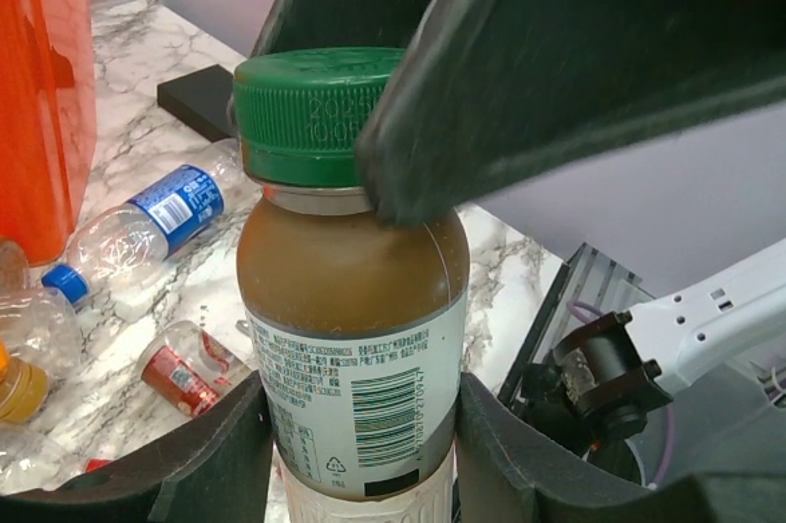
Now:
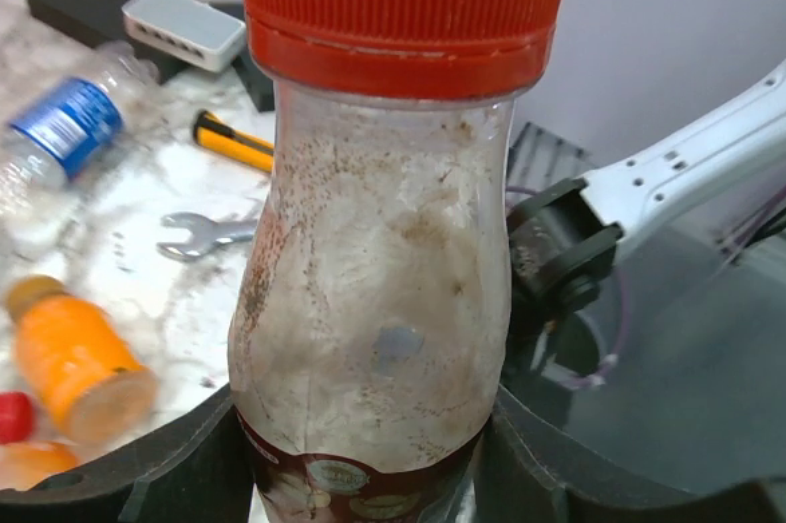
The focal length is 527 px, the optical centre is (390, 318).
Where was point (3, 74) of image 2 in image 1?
[128, 153]
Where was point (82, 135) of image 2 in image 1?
[188, 215]
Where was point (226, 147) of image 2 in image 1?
hidden
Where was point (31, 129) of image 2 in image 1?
[149, 206]
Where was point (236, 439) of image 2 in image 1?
on the gripper
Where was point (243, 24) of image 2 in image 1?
hidden
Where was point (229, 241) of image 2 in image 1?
hidden
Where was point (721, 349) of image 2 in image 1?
hidden
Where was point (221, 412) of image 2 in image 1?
on the gripper
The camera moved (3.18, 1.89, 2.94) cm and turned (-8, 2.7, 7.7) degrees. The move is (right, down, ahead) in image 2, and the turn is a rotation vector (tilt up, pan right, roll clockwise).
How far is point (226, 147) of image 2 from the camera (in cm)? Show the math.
Match in image 1: hidden, so can't triangulate
Estimated depth: about 50.8 cm
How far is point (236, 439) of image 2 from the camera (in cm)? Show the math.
Match in image 1: it moves with the camera, so can't triangulate
Estimated depth: about 11.2 cm
